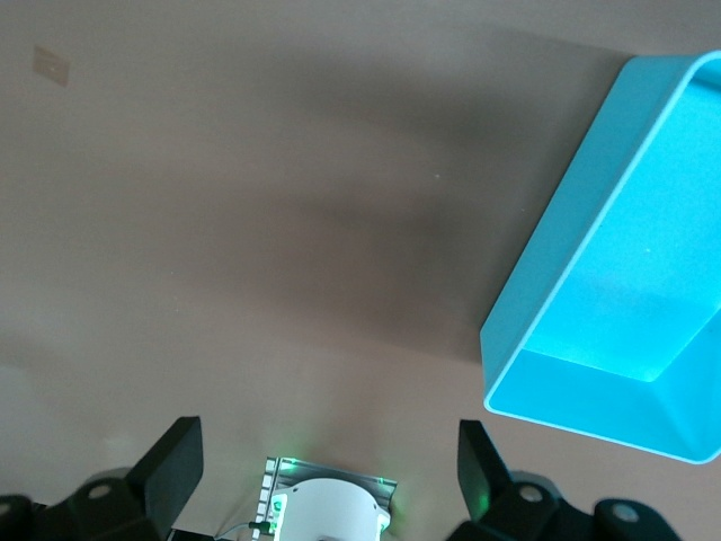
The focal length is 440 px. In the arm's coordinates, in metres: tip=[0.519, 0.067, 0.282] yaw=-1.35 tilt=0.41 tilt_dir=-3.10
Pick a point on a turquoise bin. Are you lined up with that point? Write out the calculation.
Turquoise bin: at (602, 329)
Going straight down, the gripper lands at: (370, 187)
Offset right in the image ≈ 0.253 m
Offset up in the image ≈ -0.158 m
Image right, in the arm's axes = (cos(yaw), sin(yaw)) = (cos(-1.35), sin(-1.35)) = (0.219, -0.976)
Image up, in the arm's axes = (-sin(yaw), cos(yaw)) = (0.976, 0.219)
Move = offset right * image right + offset up * image up = 0.253 * (0.219, -0.976) + (-0.158) * (0.976, 0.219) = (-0.099, -0.282) m
New position = tip + move = (0.519, 0.067) + (-0.099, -0.282) = (0.420, -0.215) m
Distance to move = sqrt((-0.099)^2 + (-0.282)^2) = 0.299 m
Lined up (within 0.02 m)? 0.299 >= 0.02, so no
